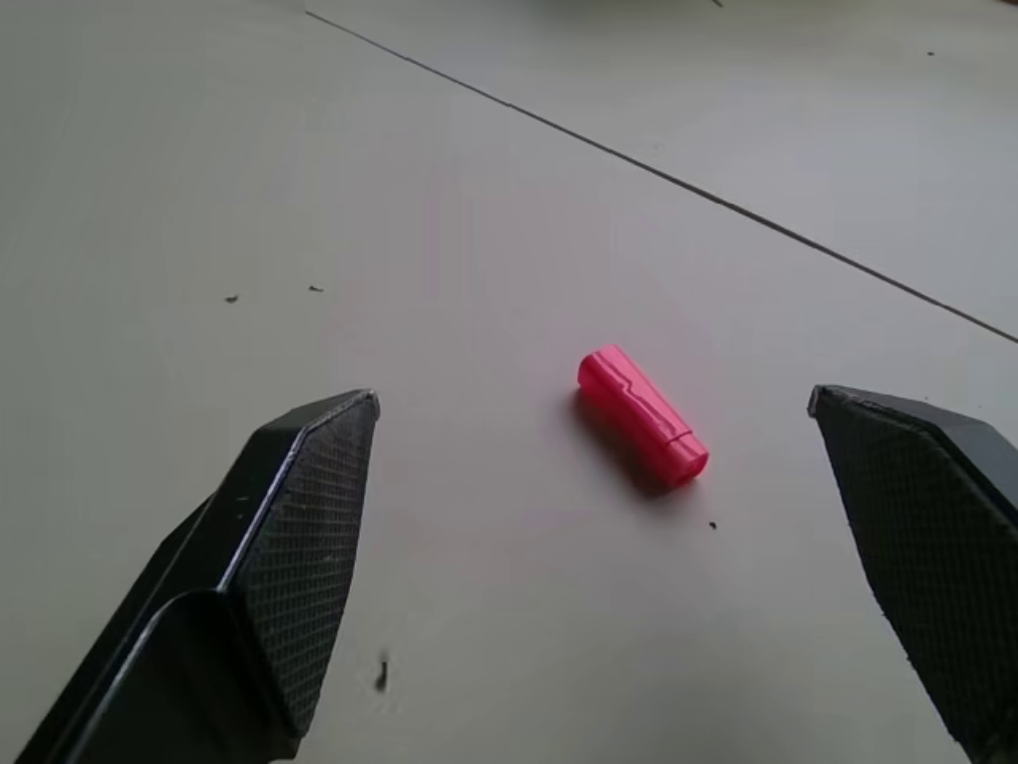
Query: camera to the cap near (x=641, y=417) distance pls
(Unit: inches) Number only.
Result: 5.2
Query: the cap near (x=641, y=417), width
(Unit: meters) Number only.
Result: 0.011
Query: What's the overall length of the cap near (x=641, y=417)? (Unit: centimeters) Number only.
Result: 3.5
